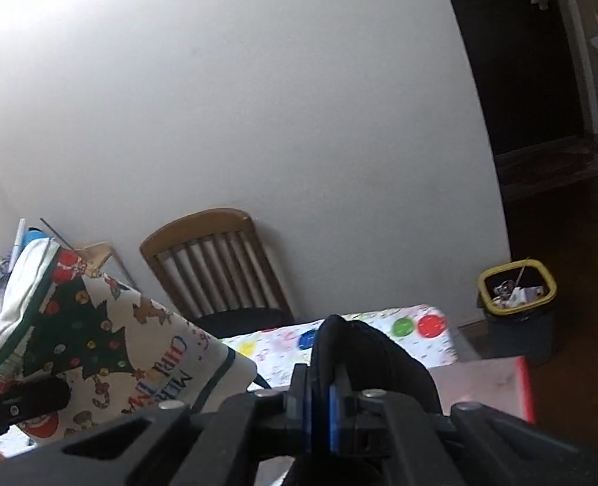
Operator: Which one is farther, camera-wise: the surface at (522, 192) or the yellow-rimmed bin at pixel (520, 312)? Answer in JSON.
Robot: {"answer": "surface at (522, 192)"}
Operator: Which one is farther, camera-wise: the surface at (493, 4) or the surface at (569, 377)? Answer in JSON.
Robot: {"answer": "surface at (493, 4)"}
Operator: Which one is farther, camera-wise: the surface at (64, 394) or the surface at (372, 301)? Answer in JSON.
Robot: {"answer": "surface at (372, 301)"}
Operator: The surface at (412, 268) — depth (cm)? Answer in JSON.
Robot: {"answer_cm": 139}
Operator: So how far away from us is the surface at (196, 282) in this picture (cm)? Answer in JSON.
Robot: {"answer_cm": 147}
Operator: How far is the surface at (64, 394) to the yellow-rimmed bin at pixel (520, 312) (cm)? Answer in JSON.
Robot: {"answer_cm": 124}
